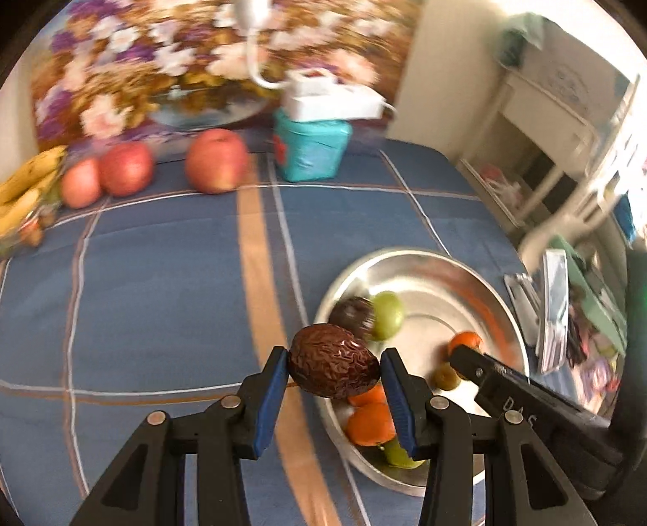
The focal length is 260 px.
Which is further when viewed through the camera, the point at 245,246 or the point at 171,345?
the point at 245,246

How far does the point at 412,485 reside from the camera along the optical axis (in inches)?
4.72

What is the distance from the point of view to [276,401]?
0.086m

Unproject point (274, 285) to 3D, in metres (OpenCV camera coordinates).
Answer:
(-0.043, 0.019, 0.223)

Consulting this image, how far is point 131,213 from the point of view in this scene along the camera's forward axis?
0.237 metres

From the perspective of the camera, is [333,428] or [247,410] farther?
[333,428]

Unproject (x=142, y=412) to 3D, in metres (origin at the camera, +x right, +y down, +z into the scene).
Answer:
(-0.142, 0.111, 0.137)

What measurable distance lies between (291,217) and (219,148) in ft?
0.368

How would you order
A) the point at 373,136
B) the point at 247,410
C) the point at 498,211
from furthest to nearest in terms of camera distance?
1. the point at 498,211
2. the point at 373,136
3. the point at 247,410

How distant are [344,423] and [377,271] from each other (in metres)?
0.135

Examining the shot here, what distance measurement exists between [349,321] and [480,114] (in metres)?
0.555

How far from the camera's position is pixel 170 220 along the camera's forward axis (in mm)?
241

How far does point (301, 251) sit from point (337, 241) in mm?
40

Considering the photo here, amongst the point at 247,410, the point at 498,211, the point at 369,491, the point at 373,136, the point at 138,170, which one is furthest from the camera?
the point at 498,211

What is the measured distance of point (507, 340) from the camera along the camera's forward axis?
0.220 m

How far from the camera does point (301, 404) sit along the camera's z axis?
0.173 m

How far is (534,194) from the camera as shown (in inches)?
13.91

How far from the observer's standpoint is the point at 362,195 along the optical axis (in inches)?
12.84

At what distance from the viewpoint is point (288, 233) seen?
25.8cm

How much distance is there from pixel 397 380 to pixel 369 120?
37.8cm

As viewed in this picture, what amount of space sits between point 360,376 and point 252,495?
0.136 meters

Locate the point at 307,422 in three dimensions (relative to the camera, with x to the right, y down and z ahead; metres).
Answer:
(-0.013, 0.118, 0.166)

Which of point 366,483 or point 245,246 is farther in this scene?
point 245,246
